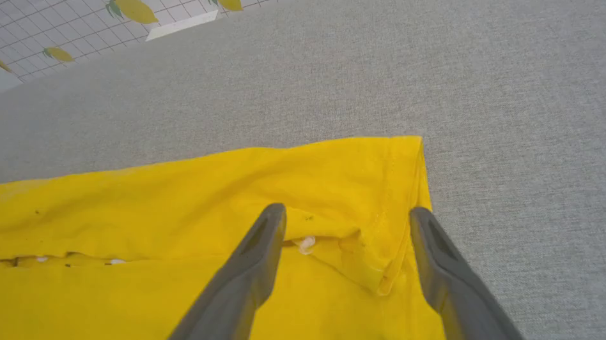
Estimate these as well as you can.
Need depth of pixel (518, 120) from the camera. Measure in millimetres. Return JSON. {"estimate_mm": 176}
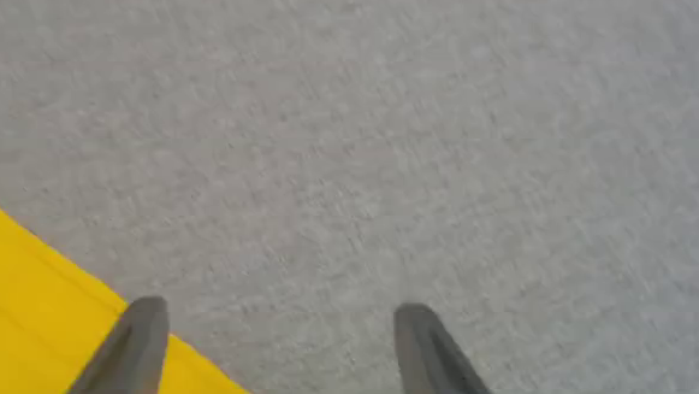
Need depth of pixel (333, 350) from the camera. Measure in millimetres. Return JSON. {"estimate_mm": 137}
